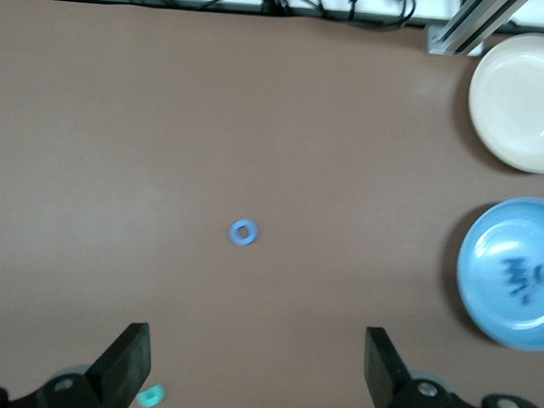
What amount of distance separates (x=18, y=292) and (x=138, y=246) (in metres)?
0.156

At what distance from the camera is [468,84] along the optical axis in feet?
1.737

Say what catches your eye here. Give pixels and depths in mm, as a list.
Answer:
- blue plate [491,302]: 484 mm
- cream plate [529,102]: 530 mm

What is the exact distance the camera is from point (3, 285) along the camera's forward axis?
0.463 m

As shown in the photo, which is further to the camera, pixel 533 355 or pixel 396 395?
pixel 533 355

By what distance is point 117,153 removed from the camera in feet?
1.612

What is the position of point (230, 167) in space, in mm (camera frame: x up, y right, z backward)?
(50, -56, -496)

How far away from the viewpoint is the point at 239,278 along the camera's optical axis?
478mm

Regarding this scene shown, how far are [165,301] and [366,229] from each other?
0.281 meters

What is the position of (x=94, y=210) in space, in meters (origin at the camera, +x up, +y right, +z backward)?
(-0.009, -0.231, -0.481)

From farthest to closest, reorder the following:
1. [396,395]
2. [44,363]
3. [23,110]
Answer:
1. [23,110]
2. [44,363]
3. [396,395]

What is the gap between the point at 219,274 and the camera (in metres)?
0.478

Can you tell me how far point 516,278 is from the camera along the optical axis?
1.607 ft

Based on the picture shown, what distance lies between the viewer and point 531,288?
48.9 cm

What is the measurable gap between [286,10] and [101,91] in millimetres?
283

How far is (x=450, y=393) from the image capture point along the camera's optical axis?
0.103 meters

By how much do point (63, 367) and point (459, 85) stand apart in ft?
2.151

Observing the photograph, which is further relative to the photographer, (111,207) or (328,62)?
(328,62)
